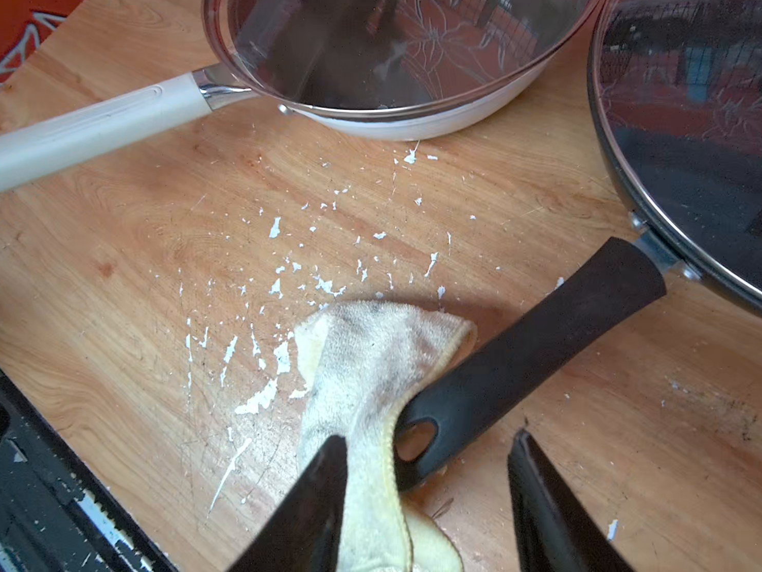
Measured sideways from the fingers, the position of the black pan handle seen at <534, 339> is 4.7 centimeters right.
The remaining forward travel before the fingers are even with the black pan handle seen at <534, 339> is 6.4 centimeters.
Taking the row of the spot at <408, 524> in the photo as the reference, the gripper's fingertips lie above it.
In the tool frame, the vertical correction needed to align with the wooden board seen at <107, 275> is 7.9 centimeters down.
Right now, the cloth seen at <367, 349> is 14.8 centimeters from the gripper tips.
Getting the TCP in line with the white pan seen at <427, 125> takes 0.4 centimeters left and 5.2 centimeters up.
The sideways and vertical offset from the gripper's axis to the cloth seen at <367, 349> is 4.4 centimeters left and 7.1 centimeters down.
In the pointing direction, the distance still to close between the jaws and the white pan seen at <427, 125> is 21.5 centimeters.
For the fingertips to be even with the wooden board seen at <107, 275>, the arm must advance 22.6 centimeters.
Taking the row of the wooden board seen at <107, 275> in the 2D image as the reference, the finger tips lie below it.
